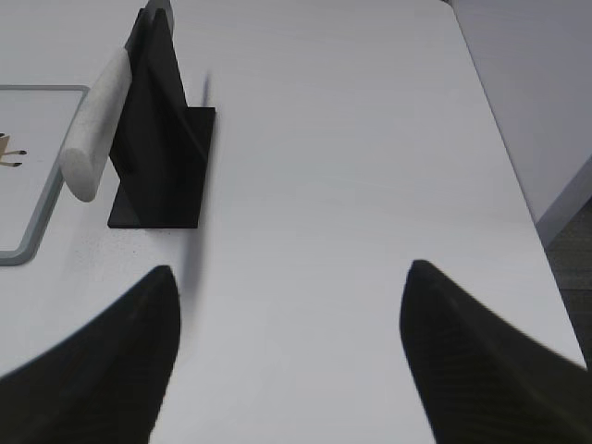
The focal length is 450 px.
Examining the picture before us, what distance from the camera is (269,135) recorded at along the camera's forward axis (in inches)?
18.51

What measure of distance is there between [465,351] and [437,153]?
15.66 inches

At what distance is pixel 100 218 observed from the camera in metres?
0.407

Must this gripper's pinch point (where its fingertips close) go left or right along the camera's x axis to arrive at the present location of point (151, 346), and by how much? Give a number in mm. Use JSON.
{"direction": "left", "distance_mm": 30}

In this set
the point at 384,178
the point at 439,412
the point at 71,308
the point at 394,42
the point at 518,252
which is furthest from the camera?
the point at 394,42

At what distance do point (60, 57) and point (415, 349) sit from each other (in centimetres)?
55.9

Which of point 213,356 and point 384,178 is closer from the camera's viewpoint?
point 213,356

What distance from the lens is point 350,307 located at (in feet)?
1.183

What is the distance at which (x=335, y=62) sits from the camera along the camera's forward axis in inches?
21.26

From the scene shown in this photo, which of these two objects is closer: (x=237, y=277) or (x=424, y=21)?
(x=237, y=277)

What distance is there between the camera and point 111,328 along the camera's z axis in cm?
8.6

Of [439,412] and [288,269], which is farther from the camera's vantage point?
[288,269]

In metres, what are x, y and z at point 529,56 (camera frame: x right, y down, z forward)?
(0.218, -0.139, 0.430)

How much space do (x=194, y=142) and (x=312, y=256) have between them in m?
0.155

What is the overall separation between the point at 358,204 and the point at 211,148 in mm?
159

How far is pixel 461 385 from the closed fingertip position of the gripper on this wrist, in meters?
0.048

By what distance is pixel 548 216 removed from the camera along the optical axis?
1.359ft

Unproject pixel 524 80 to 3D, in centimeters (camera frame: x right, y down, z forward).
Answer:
(21.7, -12.0, 43.9)

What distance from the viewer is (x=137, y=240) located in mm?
394

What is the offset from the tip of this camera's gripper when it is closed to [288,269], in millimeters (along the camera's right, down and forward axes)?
(-7, 29, 258)

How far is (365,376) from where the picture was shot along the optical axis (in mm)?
330

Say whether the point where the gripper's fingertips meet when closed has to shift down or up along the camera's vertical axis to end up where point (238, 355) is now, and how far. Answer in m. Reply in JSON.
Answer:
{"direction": "down", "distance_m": 0.086}

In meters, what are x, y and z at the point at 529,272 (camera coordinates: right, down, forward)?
(0.194, 0.056, 0.383)

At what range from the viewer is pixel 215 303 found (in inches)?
14.21

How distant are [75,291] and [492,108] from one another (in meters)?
0.447

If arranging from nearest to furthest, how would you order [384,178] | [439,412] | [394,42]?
[439,412], [384,178], [394,42]

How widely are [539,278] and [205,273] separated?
0.908 feet
